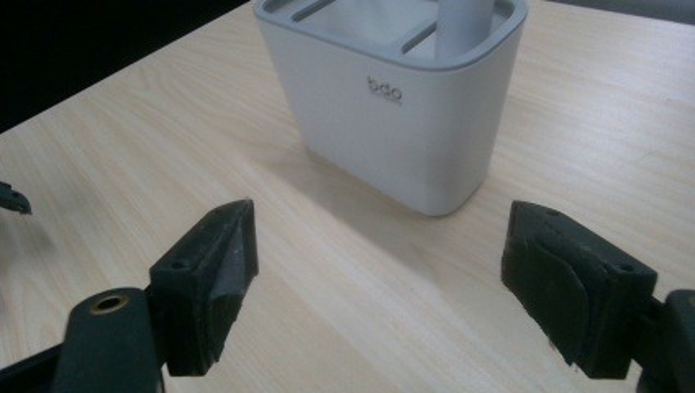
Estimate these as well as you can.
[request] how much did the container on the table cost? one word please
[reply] unknown
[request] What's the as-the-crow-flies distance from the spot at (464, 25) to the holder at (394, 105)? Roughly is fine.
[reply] Around 5 centimetres
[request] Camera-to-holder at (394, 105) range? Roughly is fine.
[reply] Around 17 centimetres
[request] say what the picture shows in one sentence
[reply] a robot gripper's two dark fingers are open over a light wood-look table, with a white container with a grey rim standing just beyond them.
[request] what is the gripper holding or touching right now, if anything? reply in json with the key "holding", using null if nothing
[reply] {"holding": null}
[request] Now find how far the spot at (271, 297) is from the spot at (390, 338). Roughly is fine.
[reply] Around 8 centimetres
